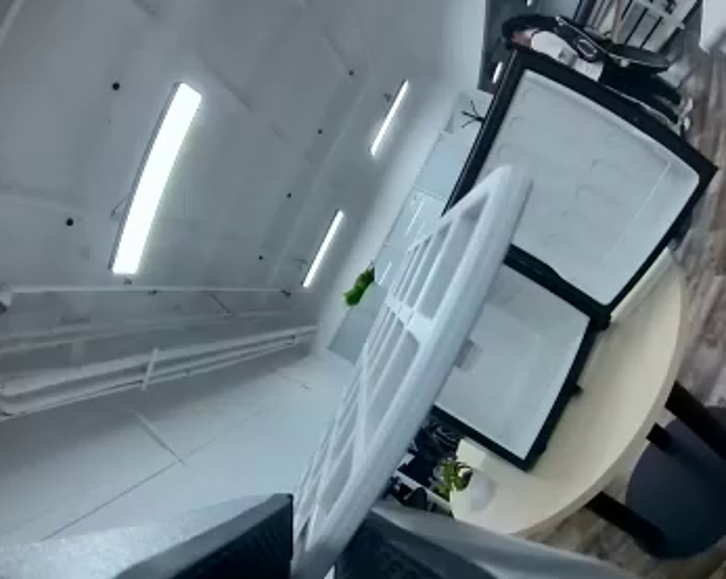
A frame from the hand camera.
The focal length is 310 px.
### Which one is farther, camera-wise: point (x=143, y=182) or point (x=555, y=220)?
Looks like point (x=143, y=182).

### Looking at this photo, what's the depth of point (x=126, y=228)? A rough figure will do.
Point (x=126, y=228) sits about 160 centimetres away.

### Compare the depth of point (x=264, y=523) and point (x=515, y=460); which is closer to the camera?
I'd say point (x=264, y=523).

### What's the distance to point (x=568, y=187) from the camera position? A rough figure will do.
Close to 65 centimetres.

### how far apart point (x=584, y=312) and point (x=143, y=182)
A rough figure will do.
213 centimetres or so.

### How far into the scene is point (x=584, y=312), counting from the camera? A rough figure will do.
I'd estimate 74 centimetres.

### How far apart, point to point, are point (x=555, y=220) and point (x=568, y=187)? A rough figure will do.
The distance is about 8 centimetres.

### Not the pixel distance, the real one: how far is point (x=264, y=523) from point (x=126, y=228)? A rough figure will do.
About 209 centimetres, straight-line.

